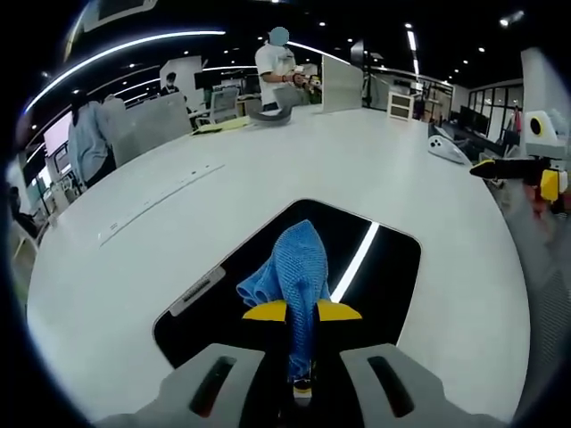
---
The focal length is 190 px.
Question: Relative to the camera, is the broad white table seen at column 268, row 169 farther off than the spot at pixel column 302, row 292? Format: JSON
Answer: {"result": true}

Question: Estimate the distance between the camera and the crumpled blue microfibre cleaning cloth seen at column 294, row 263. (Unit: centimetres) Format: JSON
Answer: {"result_cm": 12.4}

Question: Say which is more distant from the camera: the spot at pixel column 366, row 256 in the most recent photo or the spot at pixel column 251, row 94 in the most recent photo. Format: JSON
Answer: {"result": "spot at pixel column 251, row 94 in the most recent photo"}

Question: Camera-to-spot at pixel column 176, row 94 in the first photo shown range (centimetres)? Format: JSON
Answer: {"result_cm": 68.9}

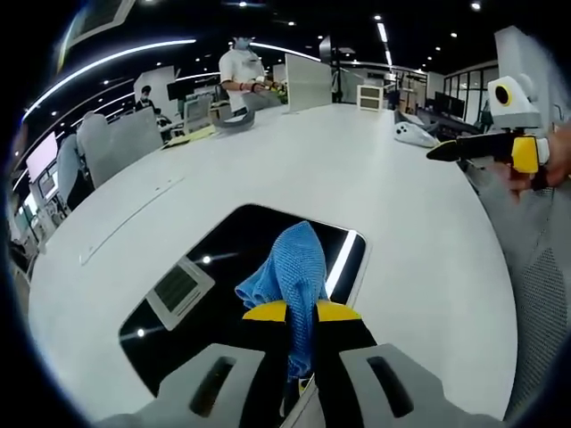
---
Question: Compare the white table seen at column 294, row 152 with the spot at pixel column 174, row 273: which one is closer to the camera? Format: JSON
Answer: {"result": "spot at pixel column 174, row 273"}

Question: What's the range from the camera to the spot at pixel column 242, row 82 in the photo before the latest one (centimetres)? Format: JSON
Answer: {"result_cm": 435.0}

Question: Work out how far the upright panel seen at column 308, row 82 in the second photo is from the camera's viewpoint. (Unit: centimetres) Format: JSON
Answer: {"result_cm": 98.7}

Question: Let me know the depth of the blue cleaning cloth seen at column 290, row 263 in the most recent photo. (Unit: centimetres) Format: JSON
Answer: {"result_cm": 11.7}

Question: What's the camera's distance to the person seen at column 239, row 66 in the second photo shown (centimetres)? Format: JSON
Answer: {"result_cm": 110.5}

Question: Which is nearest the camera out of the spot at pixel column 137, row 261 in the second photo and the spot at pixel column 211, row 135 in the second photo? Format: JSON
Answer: {"result": "spot at pixel column 137, row 261 in the second photo"}

